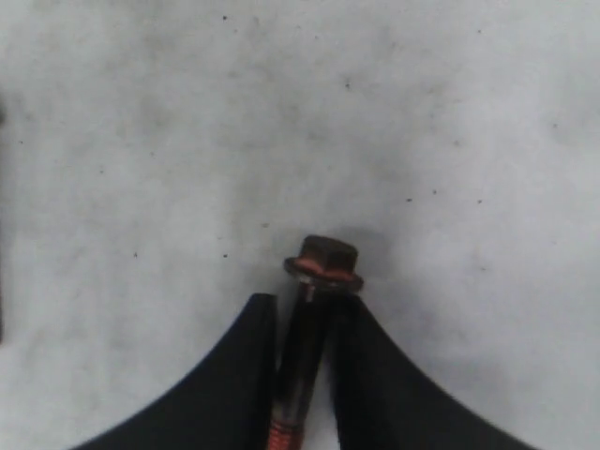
the bolt at <323, 263> depth value: 105 mm.
the spot at pixel <373, 36> range from camera: 119 mm.
lens-to-spot at pixel <335, 274> distance: 107 mm.
viewer distance to the spot at pixel <53, 222>: 130 mm.
the spot at pixel <425, 233> depth: 119 mm.
closest between the spot at pixel <247, 435> and the spot at pixel <322, 186>: The spot at pixel <247, 435>.
distance between the spot at pixel <494, 56> and the bolt at <323, 263>: 67 mm.
distance from the spot at pixel <247, 435> to the spot at pixel <53, 222>: 92 mm.
